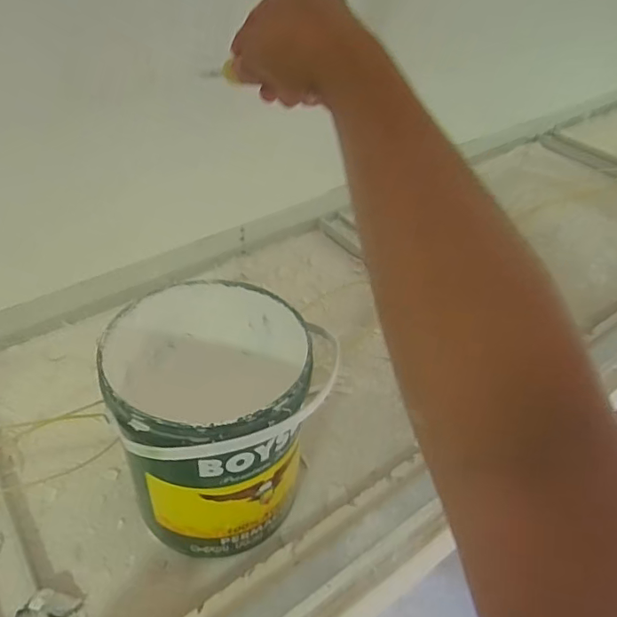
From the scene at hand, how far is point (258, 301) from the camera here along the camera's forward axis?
1.634ft

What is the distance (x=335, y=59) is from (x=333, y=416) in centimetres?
41.3

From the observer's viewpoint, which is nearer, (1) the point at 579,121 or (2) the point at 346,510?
(2) the point at 346,510

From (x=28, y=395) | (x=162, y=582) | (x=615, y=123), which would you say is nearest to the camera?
(x=162, y=582)

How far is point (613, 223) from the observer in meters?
1.041

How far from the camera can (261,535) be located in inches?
19.57

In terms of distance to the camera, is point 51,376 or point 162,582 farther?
point 51,376

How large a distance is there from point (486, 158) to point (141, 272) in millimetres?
810

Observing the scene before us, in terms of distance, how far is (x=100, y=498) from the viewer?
53.5 centimetres

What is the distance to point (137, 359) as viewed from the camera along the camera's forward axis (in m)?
0.494

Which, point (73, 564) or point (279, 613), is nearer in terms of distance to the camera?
point (279, 613)

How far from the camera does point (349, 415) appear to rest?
0.618 meters

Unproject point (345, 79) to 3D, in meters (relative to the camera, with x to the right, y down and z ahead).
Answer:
(0.021, -0.130, 0.306)

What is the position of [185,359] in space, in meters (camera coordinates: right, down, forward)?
(-0.123, 0.051, 0.526)

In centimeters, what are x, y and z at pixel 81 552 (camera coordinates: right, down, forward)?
(-21.7, 23.3, 49.5)

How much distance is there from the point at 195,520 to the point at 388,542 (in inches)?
6.56

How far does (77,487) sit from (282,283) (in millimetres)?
397

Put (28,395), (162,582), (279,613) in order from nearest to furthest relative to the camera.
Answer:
(279,613)
(162,582)
(28,395)

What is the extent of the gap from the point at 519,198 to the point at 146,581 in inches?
37.37

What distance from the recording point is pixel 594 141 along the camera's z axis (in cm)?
124.4

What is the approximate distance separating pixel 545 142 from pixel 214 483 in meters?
1.170

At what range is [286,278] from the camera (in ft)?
2.652

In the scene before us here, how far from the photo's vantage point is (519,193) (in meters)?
1.089
